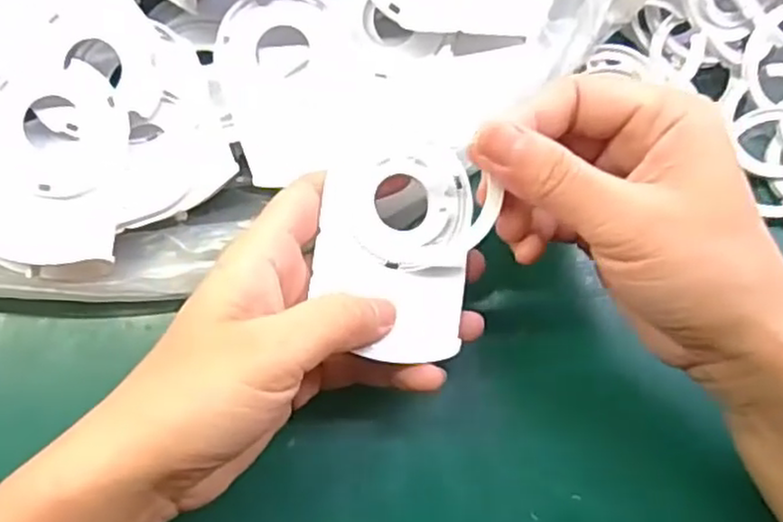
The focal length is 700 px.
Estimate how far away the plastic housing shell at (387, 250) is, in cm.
25.8
